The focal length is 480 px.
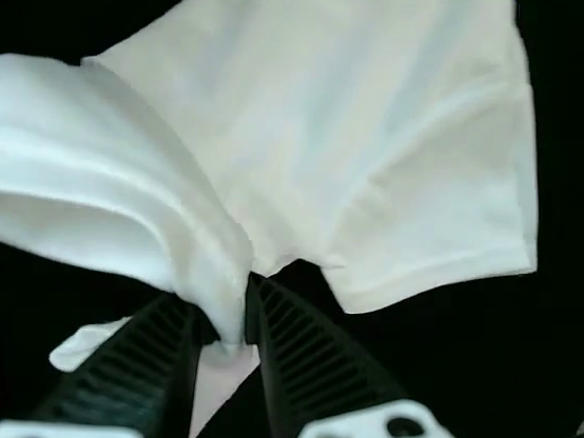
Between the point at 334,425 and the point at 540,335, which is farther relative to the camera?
the point at 540,335

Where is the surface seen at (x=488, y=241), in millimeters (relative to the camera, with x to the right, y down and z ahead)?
(105, 12, 263)

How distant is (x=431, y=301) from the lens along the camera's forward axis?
26.3 centimetres

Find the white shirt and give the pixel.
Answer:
(368, 127)

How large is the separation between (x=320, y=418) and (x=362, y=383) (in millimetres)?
14

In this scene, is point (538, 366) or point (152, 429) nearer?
point (152, 429)

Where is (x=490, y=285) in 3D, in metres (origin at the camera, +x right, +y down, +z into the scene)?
(0.105, 0.035, 0.259)

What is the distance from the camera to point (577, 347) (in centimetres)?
26.3

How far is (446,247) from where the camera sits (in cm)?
26.3

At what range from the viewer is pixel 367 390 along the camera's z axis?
97mm

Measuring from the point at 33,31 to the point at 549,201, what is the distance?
0.885ft

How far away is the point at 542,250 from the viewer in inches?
9.96

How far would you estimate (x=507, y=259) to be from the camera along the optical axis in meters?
0.262

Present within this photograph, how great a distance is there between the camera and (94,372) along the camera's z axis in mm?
98

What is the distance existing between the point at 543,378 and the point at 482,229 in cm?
8.8

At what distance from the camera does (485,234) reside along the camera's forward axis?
0.861 feet

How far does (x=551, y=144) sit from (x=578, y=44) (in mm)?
48
